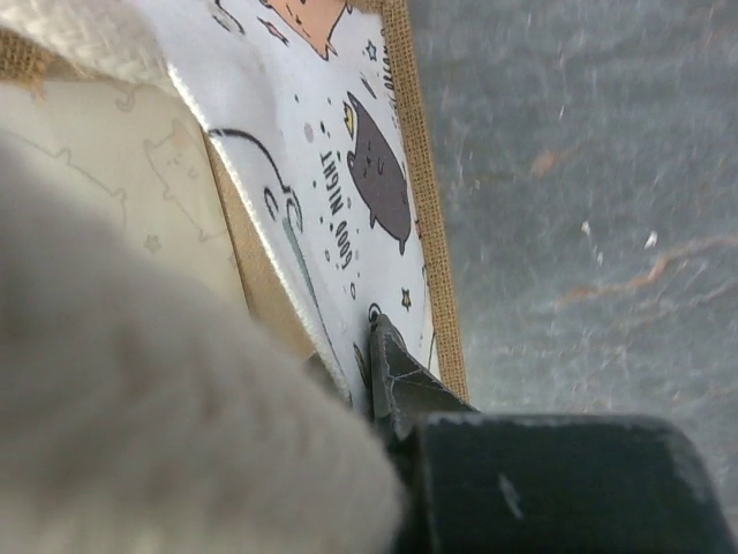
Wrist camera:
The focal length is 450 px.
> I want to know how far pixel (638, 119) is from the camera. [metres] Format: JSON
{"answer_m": 0.323}
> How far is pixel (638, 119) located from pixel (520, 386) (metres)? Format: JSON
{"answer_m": 0.213}
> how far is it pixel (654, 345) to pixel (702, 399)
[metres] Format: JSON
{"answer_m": 0.054}
